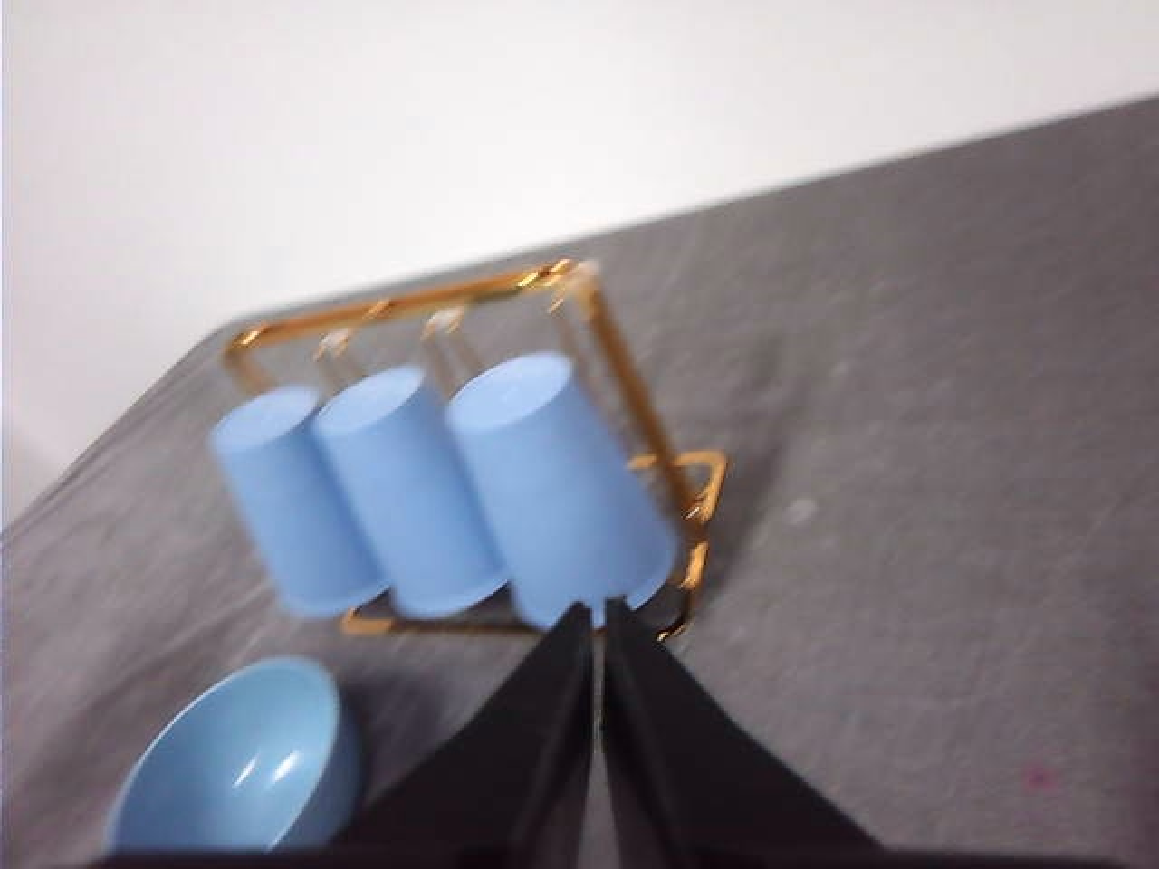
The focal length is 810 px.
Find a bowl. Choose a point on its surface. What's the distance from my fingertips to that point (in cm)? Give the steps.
Where the fingertips would meet: at (600, 627), depth ≈ 12.3 cm
Bowl: at (238, 763), depth ≈ 42.1 cm
Ahead = object depth - fingertip depth = 42.1 - 12.3 = 29.8 cm
Right of the fingertips ≈ -18.3 cm
Down from the fingertips ≈ 14.0 cm
Straight-line distance = √(ahead² + right² + down²) = √(29.8² + (-18.3)² + 14.0²) = 37.7 cm
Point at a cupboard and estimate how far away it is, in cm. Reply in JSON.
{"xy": [401, 305], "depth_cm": 39.1}
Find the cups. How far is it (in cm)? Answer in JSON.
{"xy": [553, 478], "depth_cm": 33.6}
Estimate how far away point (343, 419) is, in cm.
38.1
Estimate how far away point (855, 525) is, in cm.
40.1
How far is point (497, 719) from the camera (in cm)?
8.6
